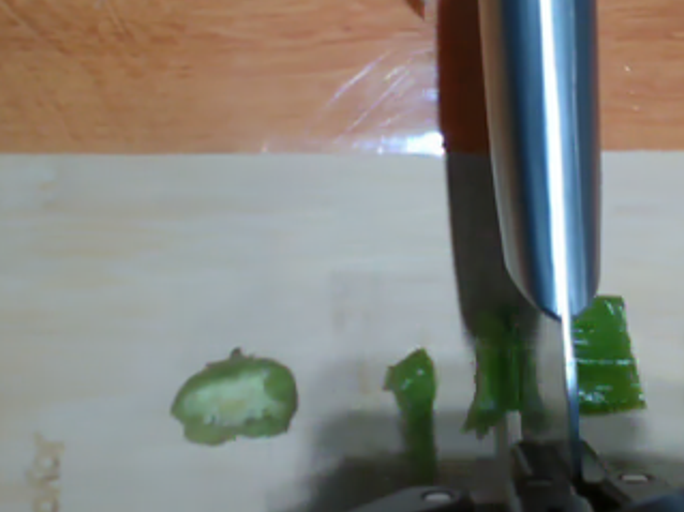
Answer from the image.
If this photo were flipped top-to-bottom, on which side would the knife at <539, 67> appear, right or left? right
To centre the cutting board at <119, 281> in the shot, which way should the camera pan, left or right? left
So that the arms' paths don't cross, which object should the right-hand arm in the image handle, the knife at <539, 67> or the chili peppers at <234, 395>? the knife
